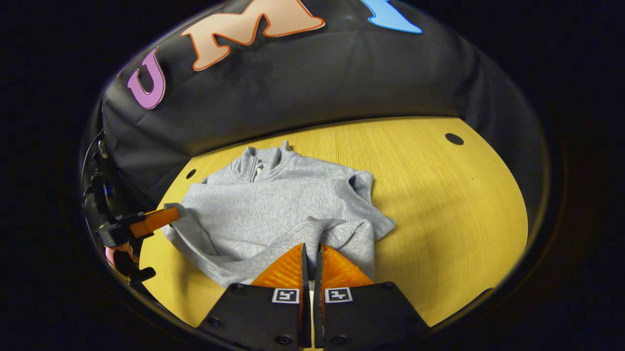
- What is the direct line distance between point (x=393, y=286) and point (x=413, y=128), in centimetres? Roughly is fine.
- 40 cm
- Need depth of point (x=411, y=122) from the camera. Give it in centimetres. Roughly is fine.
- 34 cm
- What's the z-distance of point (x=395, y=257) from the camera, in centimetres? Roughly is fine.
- 15 cm
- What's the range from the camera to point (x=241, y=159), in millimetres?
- 349 mm
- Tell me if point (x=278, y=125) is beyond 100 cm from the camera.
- no
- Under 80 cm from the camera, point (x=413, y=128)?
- yes
